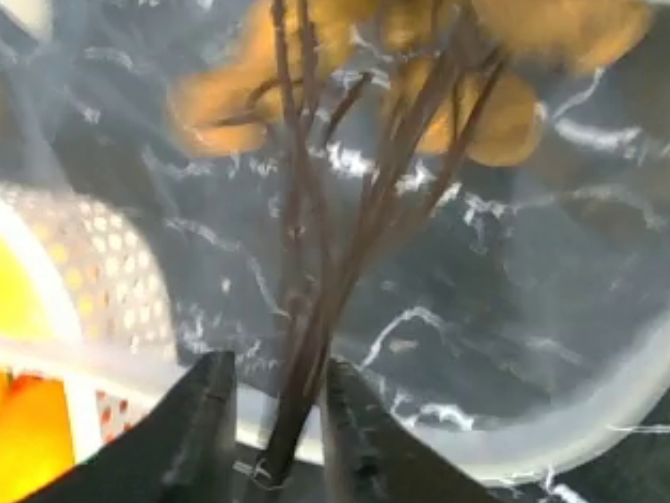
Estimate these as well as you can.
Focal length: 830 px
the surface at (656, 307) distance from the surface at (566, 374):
4.0 cm
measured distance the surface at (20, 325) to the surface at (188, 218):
9.2 cm
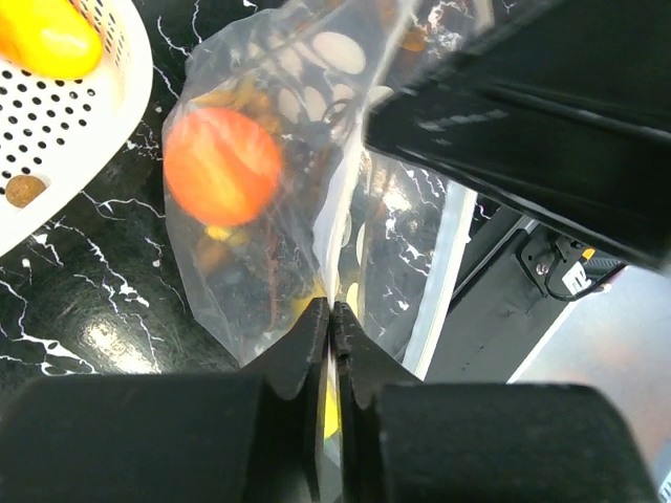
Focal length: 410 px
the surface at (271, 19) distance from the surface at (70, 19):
16.1 cm
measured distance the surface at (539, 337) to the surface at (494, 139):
46.2 cm
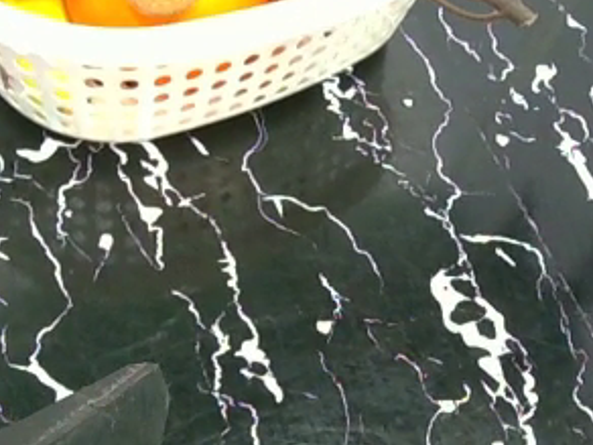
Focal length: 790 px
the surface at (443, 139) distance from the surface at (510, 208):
4.6 cm
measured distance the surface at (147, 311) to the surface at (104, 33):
10.4 cm
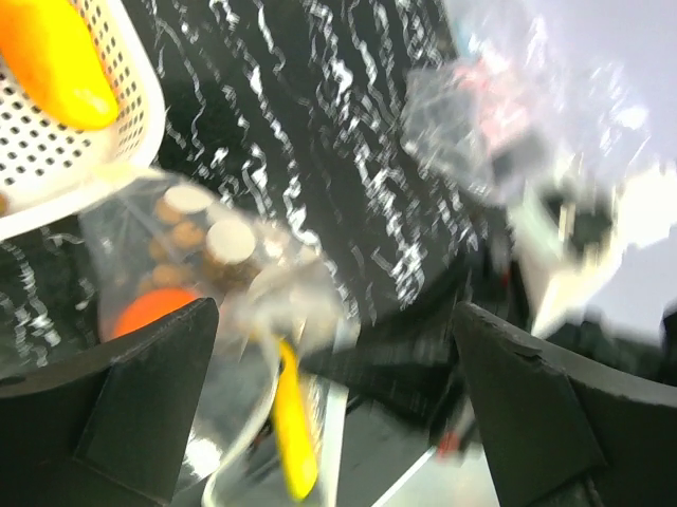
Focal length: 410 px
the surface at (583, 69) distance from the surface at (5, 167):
71.5 cm
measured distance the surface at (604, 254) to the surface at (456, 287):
6.5 cm
